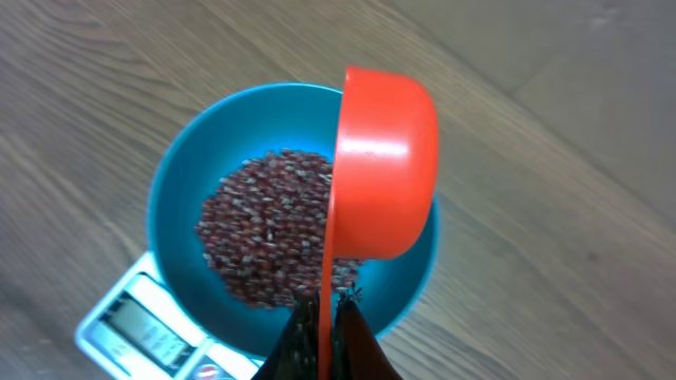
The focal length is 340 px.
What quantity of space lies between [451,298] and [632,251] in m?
0.216

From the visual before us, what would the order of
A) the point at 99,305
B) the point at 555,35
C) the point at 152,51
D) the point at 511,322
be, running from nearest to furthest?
the point at 99,305
the point at 511,322
the point at 152,51
the point at 555,35

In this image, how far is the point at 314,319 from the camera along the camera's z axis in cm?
7.6

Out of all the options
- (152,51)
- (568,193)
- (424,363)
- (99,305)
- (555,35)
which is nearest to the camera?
(99,305)

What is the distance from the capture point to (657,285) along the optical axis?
34.7 cm

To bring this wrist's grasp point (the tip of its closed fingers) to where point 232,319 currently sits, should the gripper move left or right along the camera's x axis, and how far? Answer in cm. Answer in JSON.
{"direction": "left", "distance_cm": 6.2}

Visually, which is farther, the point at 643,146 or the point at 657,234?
the point at 643,146

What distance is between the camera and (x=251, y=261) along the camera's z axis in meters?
0.233

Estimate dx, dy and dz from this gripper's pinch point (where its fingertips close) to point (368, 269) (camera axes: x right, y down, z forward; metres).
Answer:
(0.024, 0.024, 0.155)

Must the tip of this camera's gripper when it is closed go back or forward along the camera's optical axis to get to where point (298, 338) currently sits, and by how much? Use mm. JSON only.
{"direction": "back", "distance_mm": 28}

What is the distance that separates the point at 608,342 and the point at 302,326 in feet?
1.233

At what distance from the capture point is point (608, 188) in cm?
37.6

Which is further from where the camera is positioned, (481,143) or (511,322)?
(481,143)

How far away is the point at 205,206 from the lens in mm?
237

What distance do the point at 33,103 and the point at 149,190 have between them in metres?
0.128

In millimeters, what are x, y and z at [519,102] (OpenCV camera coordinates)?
(212, -99, 393)

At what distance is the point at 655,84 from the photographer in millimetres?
449

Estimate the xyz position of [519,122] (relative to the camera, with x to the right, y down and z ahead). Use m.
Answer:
(0.206, -0.073, 0.383)

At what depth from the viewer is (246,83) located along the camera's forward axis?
13.16 inches

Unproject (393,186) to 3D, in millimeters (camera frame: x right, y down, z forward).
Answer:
(17, -1, 98)

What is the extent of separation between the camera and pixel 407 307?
190 millimetres

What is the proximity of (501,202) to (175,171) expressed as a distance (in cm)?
29.8

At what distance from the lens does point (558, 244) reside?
34.1 cm

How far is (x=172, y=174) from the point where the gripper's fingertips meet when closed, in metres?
0.145

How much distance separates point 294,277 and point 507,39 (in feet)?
1.299

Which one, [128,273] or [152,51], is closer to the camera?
[128,273]
